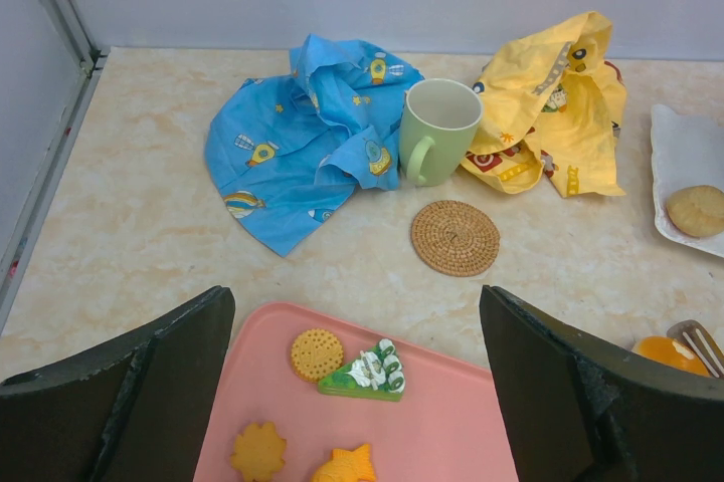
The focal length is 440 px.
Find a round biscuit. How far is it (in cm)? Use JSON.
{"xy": [317, 353], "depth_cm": 38.6}
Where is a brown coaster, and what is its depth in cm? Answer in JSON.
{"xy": [455, 238], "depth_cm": 47.7}
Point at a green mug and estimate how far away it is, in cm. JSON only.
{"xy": [438, 132], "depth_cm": 43.4}
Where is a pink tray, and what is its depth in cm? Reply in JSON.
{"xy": [445, 423], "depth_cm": 37.2}
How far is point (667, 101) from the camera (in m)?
0.651
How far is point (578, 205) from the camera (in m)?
0.524
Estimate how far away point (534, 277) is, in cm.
46.3
